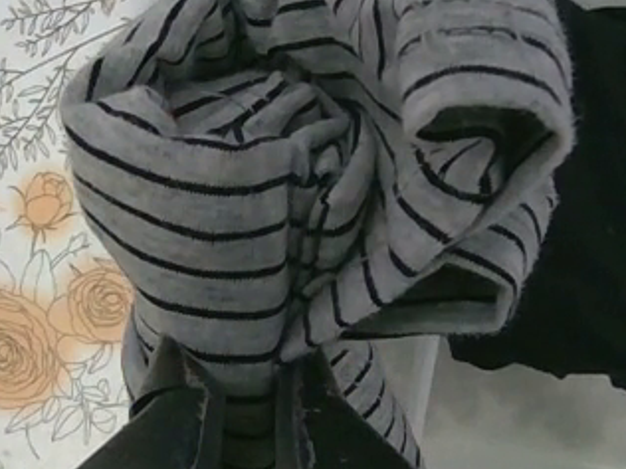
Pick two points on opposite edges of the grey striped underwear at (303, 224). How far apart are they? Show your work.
True size ≈ 5.9 cm
Edge pixels: (124, 272), (565, 154)
Size in pixels = √((565 − 124)² + (272 − 154)²) = 457 px
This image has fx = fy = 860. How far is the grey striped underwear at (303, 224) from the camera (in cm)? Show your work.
Depth = focal length × true size / size in pixels = 860 × 5.9 / 457 = 11.1 cm
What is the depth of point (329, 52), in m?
0.119
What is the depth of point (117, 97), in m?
0.110
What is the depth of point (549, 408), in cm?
27.3
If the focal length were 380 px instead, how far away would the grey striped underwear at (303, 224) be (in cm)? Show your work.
Depth = focal length × true size / size in pixels = 380 × 5.9 / 457 = 4.9 cm
